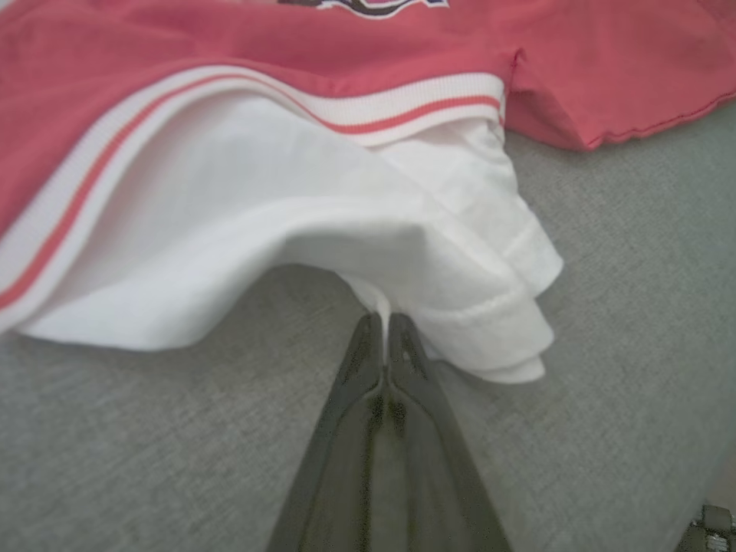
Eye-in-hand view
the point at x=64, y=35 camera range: 0.102 metres
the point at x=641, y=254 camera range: 0.134 metres
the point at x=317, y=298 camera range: 0.095 metres
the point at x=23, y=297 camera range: 0.075 metres
